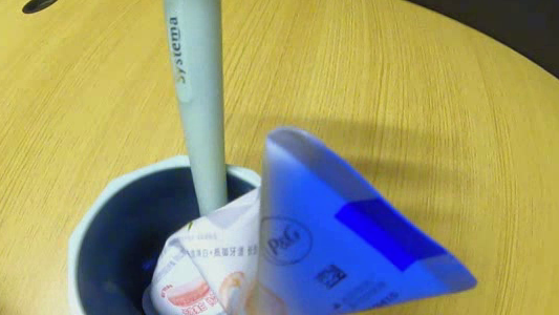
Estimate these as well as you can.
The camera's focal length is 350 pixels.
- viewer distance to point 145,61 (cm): 28
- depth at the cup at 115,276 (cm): 11
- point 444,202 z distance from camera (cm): 25
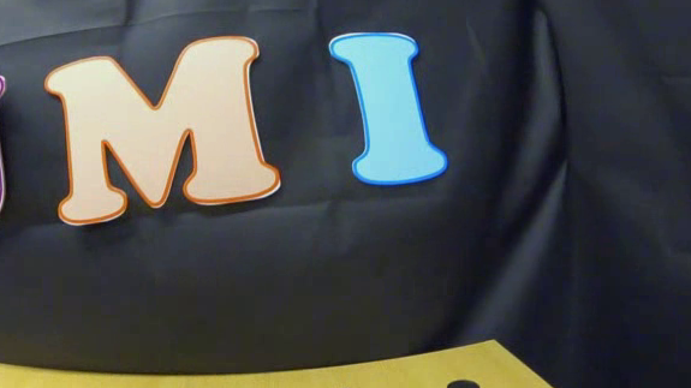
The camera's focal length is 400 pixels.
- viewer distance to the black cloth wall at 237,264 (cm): 58
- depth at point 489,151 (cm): 69
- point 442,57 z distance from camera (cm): 67
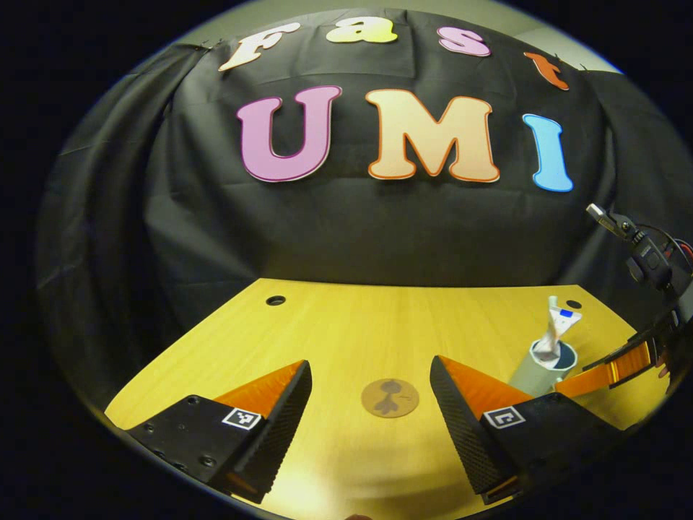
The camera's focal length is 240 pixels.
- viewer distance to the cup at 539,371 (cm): 18
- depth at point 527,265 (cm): 55
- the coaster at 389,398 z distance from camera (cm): 28
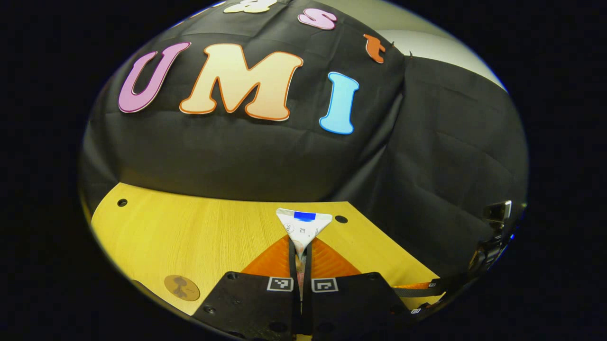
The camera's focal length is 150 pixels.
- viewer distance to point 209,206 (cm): 42
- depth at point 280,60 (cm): 38
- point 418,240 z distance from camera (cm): 51
